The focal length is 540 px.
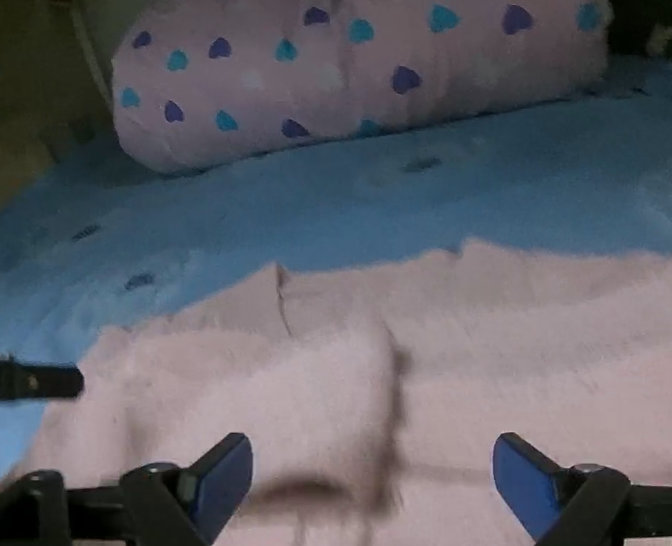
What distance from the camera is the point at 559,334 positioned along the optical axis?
28.0 cm

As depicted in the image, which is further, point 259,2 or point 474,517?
point 259,2

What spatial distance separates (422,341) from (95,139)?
5.068 ft

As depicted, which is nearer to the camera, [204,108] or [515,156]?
[515,156]

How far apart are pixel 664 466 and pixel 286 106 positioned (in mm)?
757

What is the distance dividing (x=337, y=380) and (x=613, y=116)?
0.565 meters

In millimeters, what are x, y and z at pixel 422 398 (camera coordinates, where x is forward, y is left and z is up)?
(272, -45, -65)

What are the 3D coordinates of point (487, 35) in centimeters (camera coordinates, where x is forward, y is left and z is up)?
(68.0, -20.4, 33.5)

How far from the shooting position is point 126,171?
1294 mm

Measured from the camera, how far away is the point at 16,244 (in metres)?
1.000

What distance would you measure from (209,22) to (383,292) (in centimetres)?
69.3

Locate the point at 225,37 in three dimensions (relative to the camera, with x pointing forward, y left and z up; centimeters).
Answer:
(82.7, 18.7, 39.3)

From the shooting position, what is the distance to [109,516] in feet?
0.265

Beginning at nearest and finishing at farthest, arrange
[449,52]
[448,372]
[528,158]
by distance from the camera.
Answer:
[448,372] < [528,158] < [449,52]

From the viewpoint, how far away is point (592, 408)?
0.216 meters

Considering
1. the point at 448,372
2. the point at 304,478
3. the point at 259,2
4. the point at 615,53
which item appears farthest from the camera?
the point at 615,53

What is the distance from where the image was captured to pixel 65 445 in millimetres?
312

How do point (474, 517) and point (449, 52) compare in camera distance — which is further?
point (449, 52)

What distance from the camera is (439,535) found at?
195mm

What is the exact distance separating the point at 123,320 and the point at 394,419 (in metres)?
0.341

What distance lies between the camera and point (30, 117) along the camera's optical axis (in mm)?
1326

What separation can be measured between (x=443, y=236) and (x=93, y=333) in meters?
0.348

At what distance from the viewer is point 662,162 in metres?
0.456
